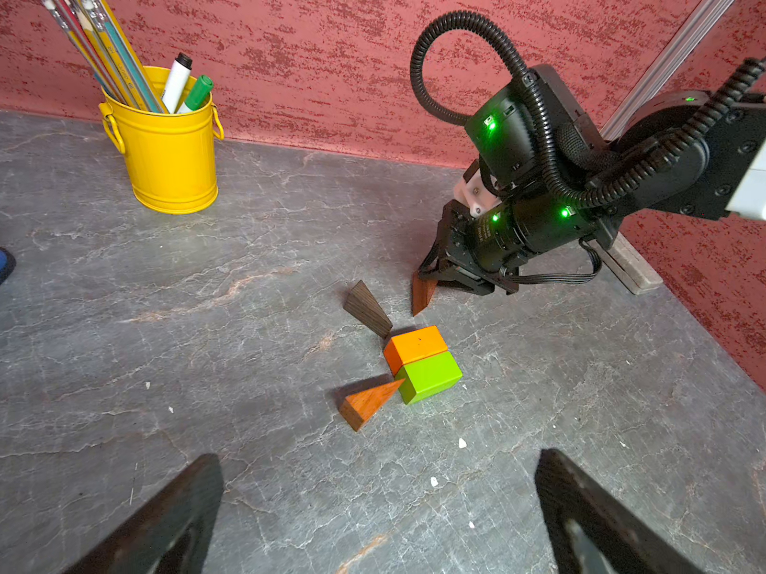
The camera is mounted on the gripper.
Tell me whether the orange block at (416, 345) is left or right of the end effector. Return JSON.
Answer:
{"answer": "right"}
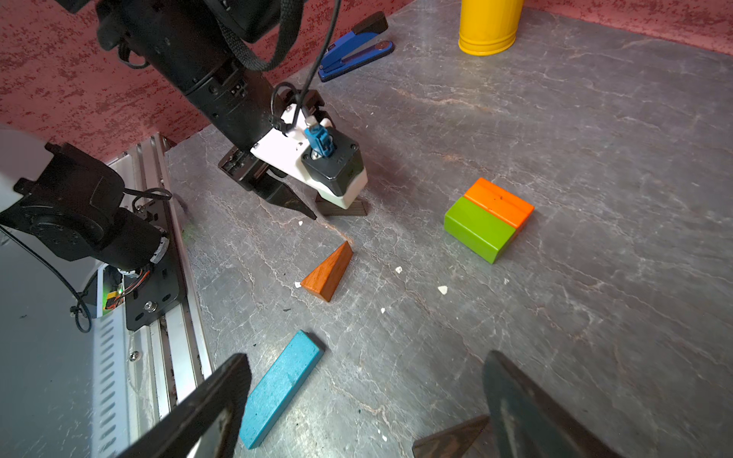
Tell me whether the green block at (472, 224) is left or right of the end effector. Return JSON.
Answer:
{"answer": "right"}
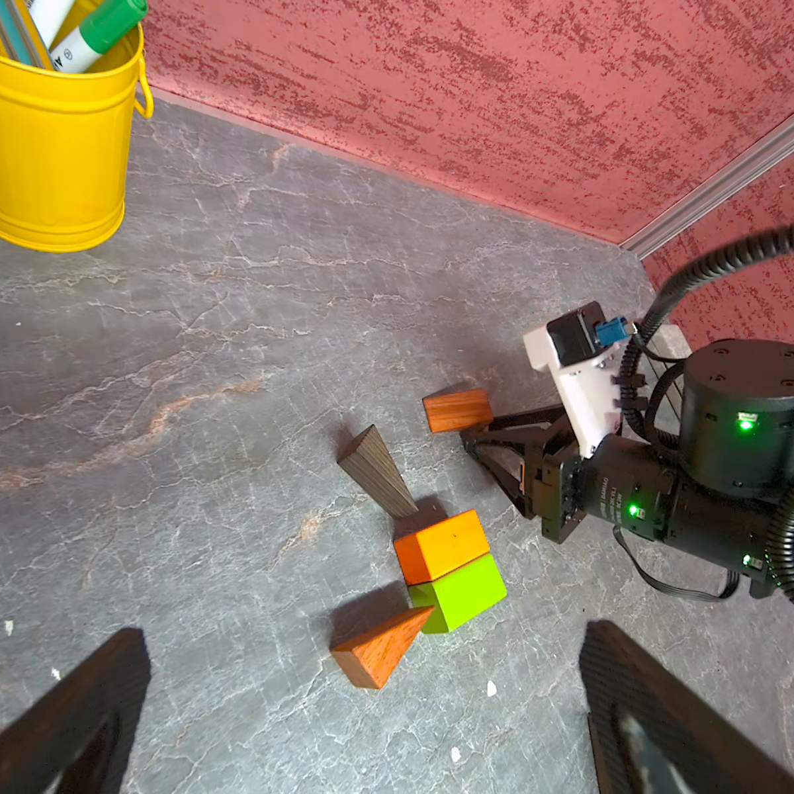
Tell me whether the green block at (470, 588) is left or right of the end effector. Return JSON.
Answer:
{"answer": "right"}
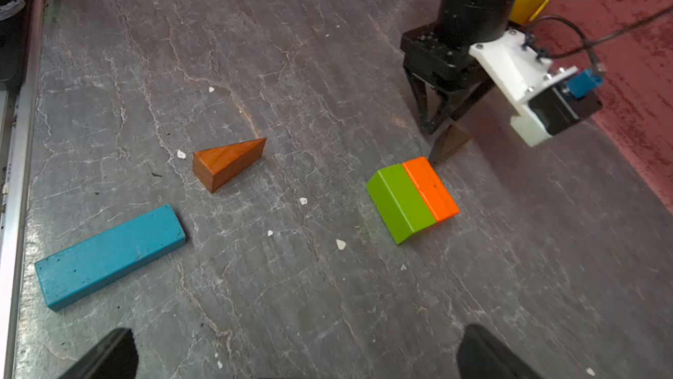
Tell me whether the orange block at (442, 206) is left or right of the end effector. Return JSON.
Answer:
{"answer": "right"}
